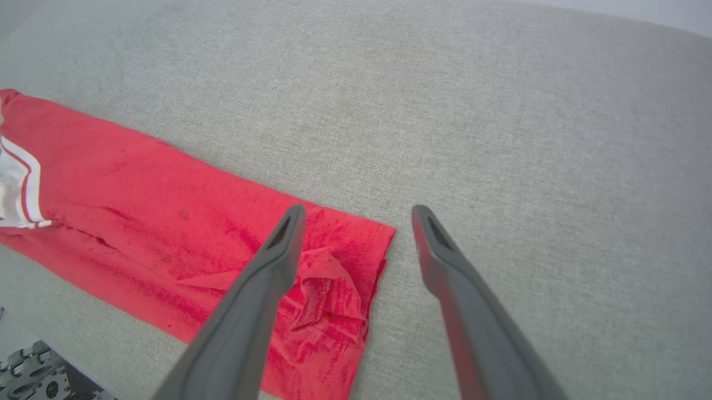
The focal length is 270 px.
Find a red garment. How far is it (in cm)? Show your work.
Pixel: (147, 225)
Edges: (144, 320), (204, 162)
Size in the image = sqrt((204 - 144)^2 + (320 - 162)^2) = 169 px
Real size ≈ 12.9 cm
Depth = focal length * real size / size in the image = 270 * 12.9 / 169 = 20.6 cm
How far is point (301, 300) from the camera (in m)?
0.176
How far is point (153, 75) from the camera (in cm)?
29.9
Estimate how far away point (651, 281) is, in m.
0.171
